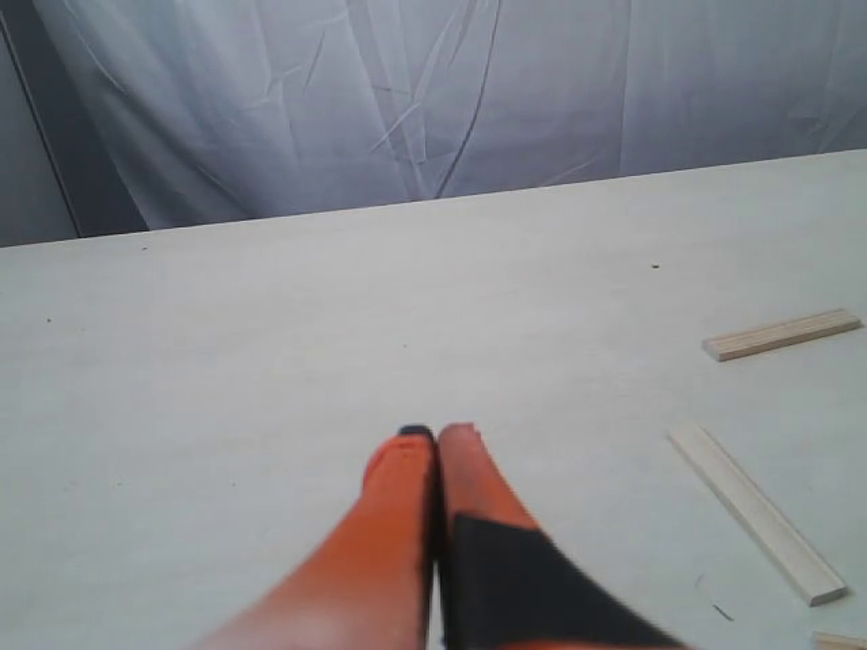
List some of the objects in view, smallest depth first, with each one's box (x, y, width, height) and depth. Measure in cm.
wooden block: [669, 424, 179, 183]; 30.2 cm
wooden block: [703, 309, 160, 53]; 44.3 cm

